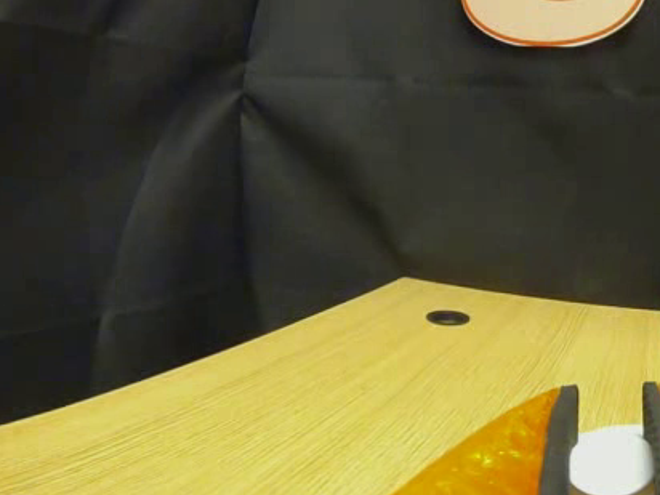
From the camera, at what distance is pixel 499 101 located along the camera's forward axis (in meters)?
0.652

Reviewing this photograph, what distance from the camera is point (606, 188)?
1.969 ft

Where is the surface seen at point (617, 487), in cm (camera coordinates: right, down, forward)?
(5.5, 6.4, 9.1)

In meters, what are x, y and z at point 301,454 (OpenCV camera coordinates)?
(-0.041, 0.175, 0.373)

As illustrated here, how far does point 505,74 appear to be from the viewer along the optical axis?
0.634 meters

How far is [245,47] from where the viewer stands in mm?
773

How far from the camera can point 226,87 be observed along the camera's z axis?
30.30 inches

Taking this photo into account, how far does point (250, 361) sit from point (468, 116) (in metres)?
0.470

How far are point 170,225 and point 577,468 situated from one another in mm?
724

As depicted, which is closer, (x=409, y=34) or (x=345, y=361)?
(x=345, y=361)

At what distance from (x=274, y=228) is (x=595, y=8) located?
0.626 m

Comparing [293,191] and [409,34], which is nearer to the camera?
[409,34]

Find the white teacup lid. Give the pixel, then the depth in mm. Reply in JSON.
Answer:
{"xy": [609, 468], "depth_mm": 98}

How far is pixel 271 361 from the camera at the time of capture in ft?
1.772

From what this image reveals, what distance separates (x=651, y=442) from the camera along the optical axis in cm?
9.9

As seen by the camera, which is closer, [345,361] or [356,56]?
[345,361]

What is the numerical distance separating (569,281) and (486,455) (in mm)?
648

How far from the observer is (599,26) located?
0.537 meters
